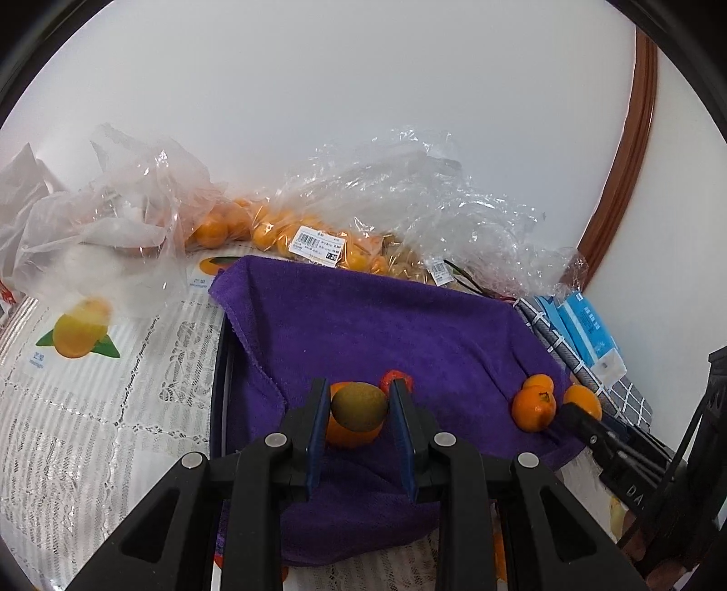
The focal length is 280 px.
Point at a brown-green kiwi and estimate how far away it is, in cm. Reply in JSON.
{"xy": [359, 407], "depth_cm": 11.7}
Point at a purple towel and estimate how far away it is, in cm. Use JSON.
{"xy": [304, 323], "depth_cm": 22.9}
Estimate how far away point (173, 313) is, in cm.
19.0
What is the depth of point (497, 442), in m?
0.190
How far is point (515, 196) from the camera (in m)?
0.429
